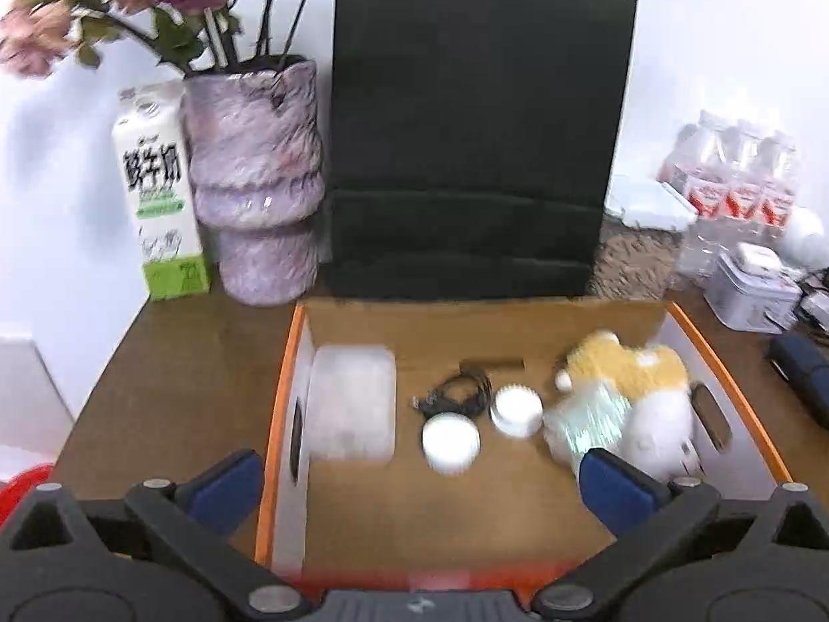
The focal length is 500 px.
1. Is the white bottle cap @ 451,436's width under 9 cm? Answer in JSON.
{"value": true}
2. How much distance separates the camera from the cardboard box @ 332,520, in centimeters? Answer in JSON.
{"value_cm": 31.0}
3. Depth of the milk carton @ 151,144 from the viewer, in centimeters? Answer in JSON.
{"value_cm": 40.6}
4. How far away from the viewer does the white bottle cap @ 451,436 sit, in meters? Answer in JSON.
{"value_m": 0.354}
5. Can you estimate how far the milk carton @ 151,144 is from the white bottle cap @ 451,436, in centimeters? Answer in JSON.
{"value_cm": 38.5}
